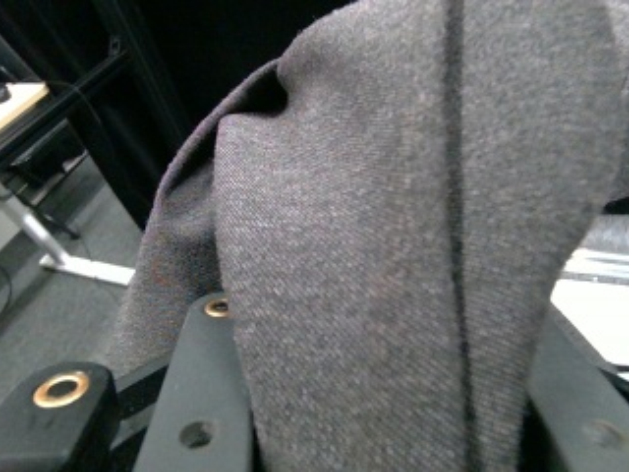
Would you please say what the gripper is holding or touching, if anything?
The gripper is touching a piece of grey cloth.
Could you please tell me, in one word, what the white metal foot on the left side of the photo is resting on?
Floor
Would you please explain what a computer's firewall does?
A firewall monitors network traffic and blocks connections that its rules do not allow.
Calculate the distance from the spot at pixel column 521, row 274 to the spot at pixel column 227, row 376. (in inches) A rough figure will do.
2 inches
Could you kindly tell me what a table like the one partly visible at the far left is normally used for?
Working at or putting things on
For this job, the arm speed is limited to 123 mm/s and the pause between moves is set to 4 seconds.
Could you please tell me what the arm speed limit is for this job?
The arm speed is limited to 123 mm/s.
